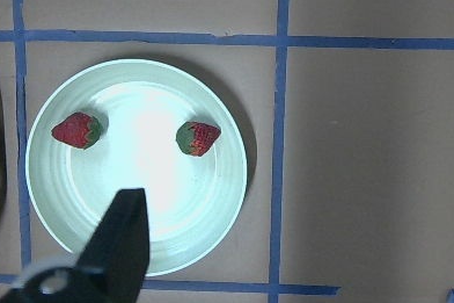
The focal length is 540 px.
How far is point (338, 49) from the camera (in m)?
0.485
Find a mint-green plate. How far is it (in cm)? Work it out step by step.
Location: (143, 99)
Edge pixels: (32, 132), (244, 195)
Size in the image = √((244 − 32)² + (195 − 132)²) = 221 px
Actual size ≈ 19.6 cm
Depth = focal length × actual size / size in the image = 540 × 19.6 / 221 = 47.9 cm
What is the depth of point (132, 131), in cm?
49.6
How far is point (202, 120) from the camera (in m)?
0.490
